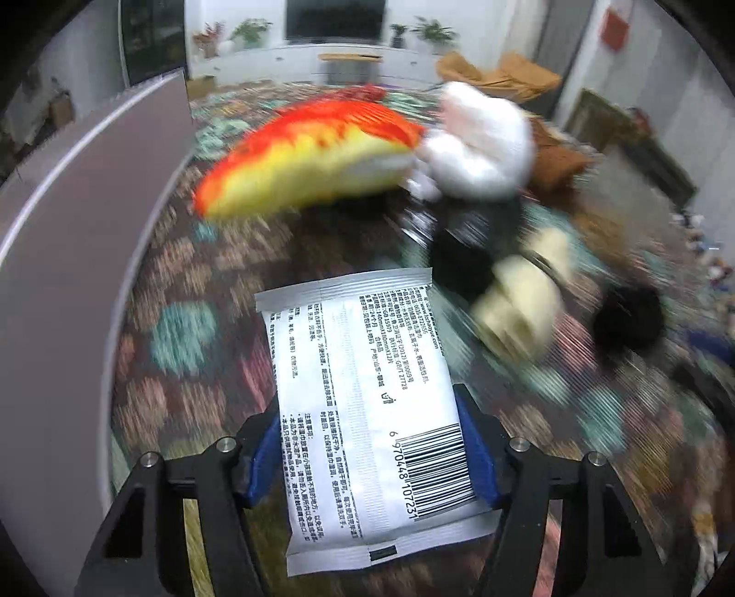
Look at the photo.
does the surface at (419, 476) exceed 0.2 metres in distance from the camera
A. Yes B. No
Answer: B. No
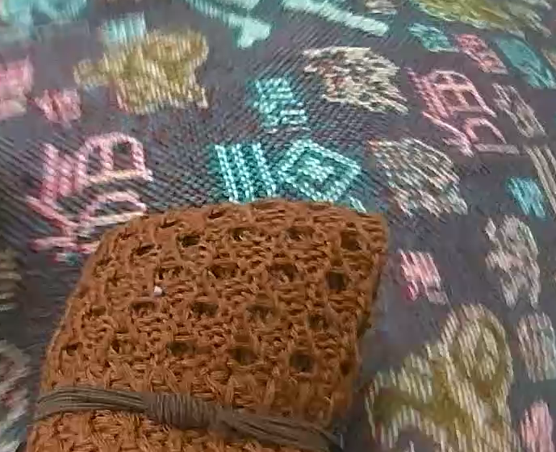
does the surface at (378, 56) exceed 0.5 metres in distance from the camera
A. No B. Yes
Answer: A. No
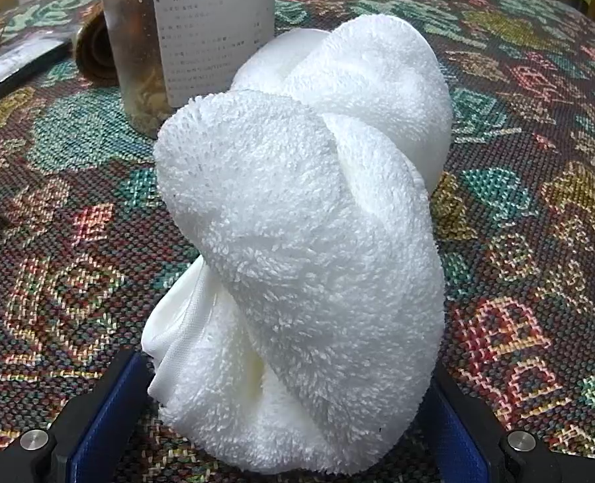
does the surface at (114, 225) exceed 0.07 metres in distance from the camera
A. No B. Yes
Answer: B. Yes
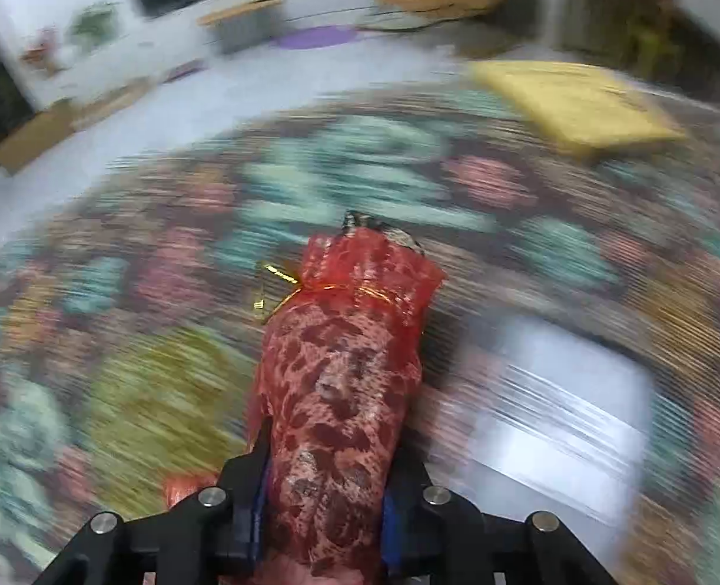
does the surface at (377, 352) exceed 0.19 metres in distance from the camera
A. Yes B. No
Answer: B. No
